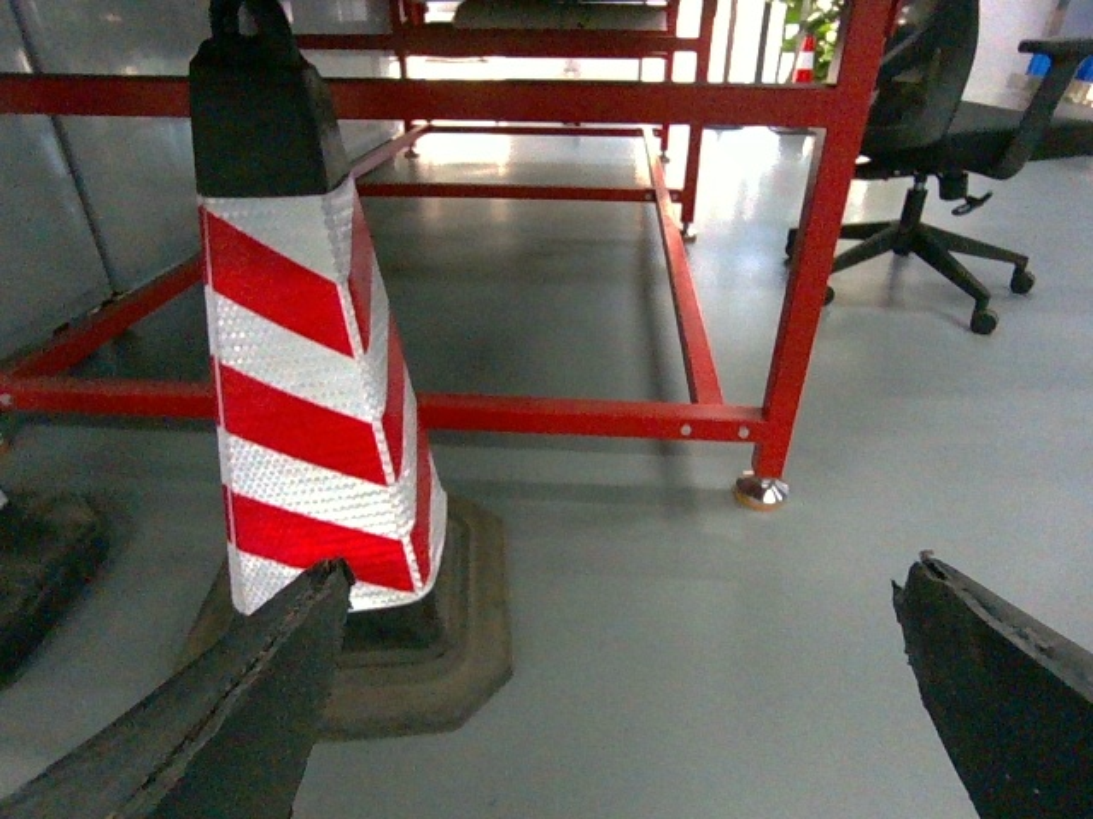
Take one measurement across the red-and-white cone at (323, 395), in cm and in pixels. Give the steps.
Physical span ≈ 19.4 cm
Edges: (218, 405), (411, 388)
Span in the image = √((411 − 218)² + (405 − 388)²) = 194 px
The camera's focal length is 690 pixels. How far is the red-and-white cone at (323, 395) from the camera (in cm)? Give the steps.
Distance from the camera = focal length × physical span ÷ span in the image = 690 × 19.4 ÷ 194 = 69.0 cm
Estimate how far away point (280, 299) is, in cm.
57.9
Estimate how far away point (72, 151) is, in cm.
137.2
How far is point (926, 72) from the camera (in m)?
1.48
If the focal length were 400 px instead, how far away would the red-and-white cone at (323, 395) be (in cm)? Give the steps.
Distance from the camera = focal length × physical span ÷ span in the image = 400 × 19.4 ÷ 194 = 40.0 cm
